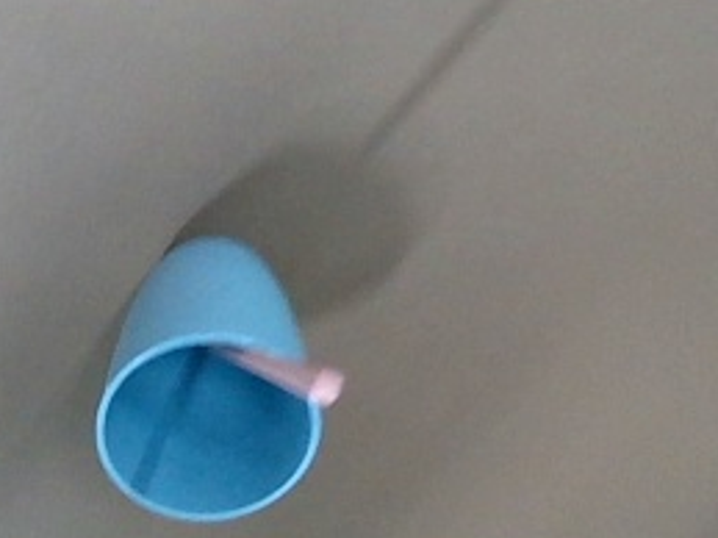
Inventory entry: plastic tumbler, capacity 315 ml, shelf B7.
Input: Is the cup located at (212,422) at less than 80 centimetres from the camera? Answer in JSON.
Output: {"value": true}
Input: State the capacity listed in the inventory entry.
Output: 315 ml
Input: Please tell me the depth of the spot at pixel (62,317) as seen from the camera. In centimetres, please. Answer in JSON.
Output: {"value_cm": 45.9}
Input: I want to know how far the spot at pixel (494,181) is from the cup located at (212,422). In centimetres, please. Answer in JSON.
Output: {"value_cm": 15.4}
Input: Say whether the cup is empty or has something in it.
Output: The cup has a pink stick-like object in it.
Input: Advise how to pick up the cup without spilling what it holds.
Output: Grip its sides and keep it upright.
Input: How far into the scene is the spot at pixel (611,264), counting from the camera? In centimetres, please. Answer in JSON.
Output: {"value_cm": 48.3}
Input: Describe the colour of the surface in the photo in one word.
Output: Grey
